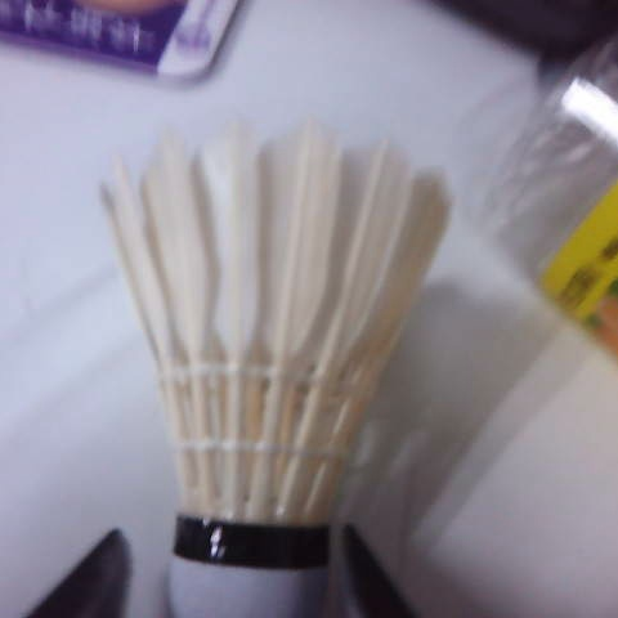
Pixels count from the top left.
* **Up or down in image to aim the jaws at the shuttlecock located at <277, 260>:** up
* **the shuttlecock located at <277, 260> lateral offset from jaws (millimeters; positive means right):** 6
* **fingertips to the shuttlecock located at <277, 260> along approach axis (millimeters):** 19
